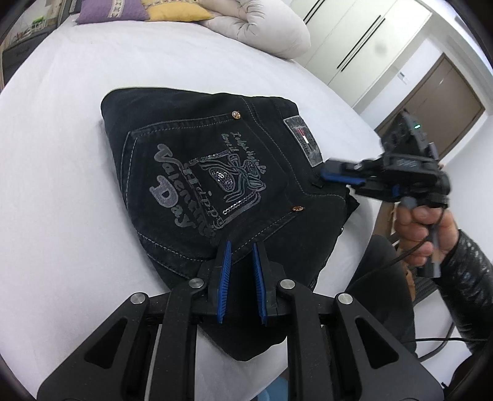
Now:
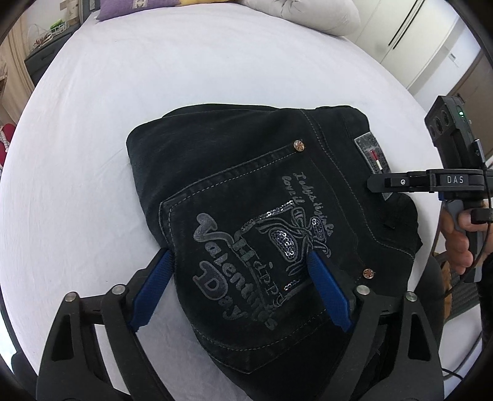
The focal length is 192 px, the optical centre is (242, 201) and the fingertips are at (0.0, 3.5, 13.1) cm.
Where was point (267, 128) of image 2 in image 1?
[212, 101]
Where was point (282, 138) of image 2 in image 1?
[223, 109]
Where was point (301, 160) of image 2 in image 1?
[237, 124]
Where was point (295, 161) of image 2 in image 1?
[232, 125]
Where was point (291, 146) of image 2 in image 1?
[230, 114]
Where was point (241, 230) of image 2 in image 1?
[188, 163]
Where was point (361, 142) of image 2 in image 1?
[290, 122]
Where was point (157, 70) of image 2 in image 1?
[125, 65]
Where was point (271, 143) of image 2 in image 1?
[214, 111]
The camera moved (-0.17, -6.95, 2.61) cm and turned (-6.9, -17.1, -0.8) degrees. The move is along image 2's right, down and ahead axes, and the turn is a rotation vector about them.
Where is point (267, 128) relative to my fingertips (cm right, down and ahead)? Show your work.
Match in image 1: (212, 101)
Lens distortion: too large to triangulate
Depth ~ 14.5 cm
Right of the camera ~ 2.0 cm
Down from the camera ~ -5.8 cm
From the fingertips = (right, down, depth) - fingertips = (2.0, -5.8, 14.5) - (0.0, 3.5, 13.1) = (2.0, -9.3, 1.4) cm
Would the fingertips close on that exact spot? no
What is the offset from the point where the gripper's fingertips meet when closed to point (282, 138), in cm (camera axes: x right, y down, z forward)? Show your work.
Match in image 1: (223, 109)
Lens distortion: too large to triangulate
Depth ~ 14.7 cm
Right of the camera ~ 3.2 cm
Down from the camera ~ -5.1 cm
From the fingertips = (right, down, depth) - fingertips = (3.2, -5.1, 14.7) - (0.0, 3.5, 13.1) = (3.2, -8.6, 1.6) cm
Would the fingertips close on that exact spot? no
